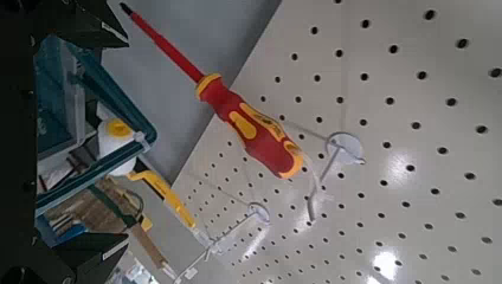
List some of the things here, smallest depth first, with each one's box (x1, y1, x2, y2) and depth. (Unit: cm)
red yellow screwdriver: [120, 2, 303, 179]; 18.5 cm
teal plastic bin: [36, 43, 157, 217]; 23.4 cm
white pegboard hook: [304, 133, 366, 221]; 24.8 cm
white pegboard hook: [173, 202, 270, 284]; 36.6 cm

